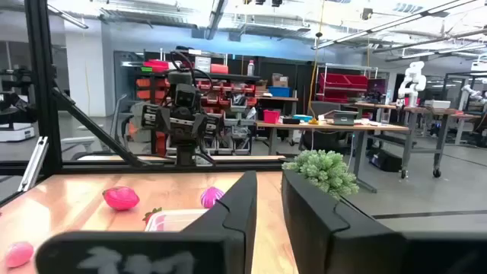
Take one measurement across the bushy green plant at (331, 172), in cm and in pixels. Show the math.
Actual span ≈ 12.8 cm
Endpoints: (300, 154), (359, 188)
Span in pixels = √((359 - 300)² + (188 - 154)²) = 68 px
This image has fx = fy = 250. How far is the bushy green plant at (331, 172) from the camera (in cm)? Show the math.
Distance = focal length · actual span / span in pixels = 250 · 12.8 / 68 = 47.1 cm
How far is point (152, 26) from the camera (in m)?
4.853
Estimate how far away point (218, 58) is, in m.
4.415
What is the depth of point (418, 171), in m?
3.564
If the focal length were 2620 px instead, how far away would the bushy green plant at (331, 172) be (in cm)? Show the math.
Distance = focal length · actual span / span in pixels = 2620 · 12.8 / 68 = 493.2 cm
